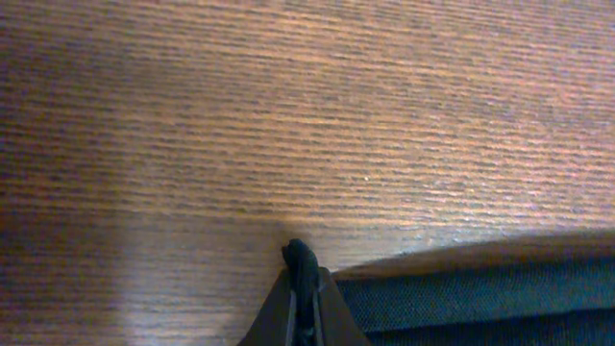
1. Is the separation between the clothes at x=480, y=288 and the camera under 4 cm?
No.
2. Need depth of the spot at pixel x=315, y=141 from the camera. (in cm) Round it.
Maybe 10 cm.
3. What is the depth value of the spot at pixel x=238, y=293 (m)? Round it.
0.10 m from the camera.
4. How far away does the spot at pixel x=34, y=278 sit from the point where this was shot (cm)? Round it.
Looks like 10 cm.
